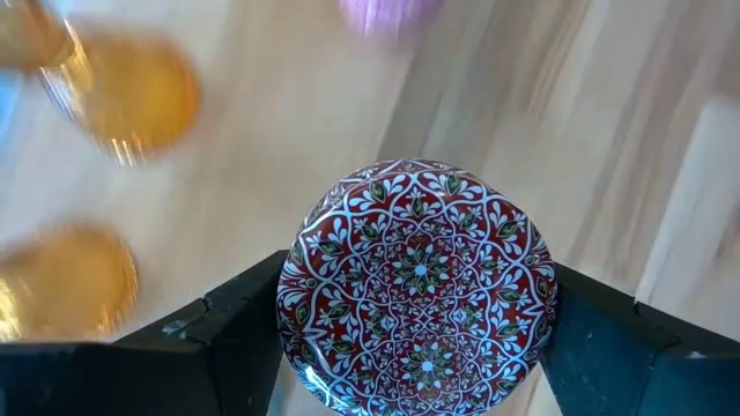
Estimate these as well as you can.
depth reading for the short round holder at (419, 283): 8.1 centimetres.
